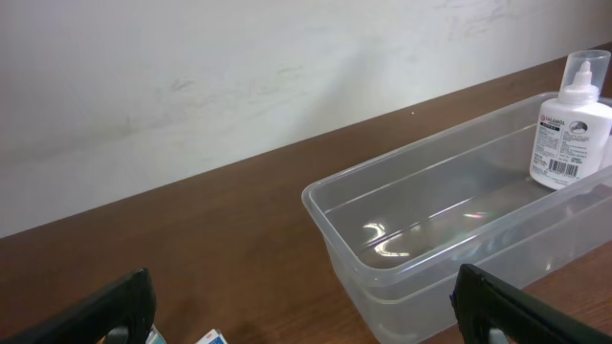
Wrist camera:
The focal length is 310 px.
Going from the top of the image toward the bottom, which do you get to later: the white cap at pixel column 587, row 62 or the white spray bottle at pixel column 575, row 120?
the white spray bottle
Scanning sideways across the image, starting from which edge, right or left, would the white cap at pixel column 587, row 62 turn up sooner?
right
